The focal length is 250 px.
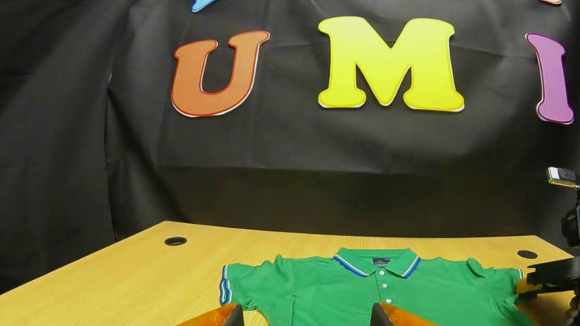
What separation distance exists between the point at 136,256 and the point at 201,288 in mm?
216

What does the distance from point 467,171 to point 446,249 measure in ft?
0.685

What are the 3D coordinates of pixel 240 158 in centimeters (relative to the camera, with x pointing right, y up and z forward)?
(-12.3, 1.4, 61.8)

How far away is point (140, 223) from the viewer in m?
0.682

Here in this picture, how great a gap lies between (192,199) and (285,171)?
0.281 metres

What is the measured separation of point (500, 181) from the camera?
444 millimetres

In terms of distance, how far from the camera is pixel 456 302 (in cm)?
23.9

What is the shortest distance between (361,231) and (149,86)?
77.2cm

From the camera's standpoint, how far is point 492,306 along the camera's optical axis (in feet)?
0.705

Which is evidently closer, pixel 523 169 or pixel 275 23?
pixel 523 169

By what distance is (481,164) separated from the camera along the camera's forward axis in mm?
456

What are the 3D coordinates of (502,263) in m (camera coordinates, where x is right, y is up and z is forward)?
(0.426, -0.211, 0.326)

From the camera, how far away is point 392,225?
54.2 centimetres

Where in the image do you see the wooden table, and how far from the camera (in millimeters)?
(129,281), 322 millimeters

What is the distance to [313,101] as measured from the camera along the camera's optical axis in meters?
0.582

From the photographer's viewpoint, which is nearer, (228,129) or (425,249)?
(425,249)

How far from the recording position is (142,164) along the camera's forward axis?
0.678 meters

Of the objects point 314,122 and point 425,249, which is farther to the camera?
point 314,122
